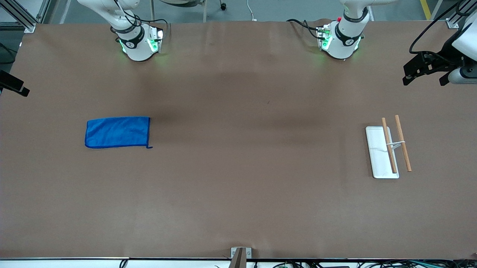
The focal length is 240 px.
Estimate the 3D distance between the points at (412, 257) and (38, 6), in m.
3.531
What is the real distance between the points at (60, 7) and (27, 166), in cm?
229.5
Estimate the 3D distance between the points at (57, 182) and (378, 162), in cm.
143.5
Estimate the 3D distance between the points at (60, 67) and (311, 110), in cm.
133.6
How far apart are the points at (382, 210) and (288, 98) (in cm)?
63.8
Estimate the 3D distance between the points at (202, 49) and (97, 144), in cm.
71.2
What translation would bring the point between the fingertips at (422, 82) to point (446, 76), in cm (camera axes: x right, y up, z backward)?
4.2, 0.8, 2.3
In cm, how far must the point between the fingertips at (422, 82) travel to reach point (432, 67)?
8.5
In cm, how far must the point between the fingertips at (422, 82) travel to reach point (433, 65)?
9.6
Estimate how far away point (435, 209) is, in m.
1.009
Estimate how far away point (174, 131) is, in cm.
116.0
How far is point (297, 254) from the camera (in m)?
0.960
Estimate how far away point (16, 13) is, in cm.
130.9
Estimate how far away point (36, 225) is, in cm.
101.2
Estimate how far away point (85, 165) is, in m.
1.111
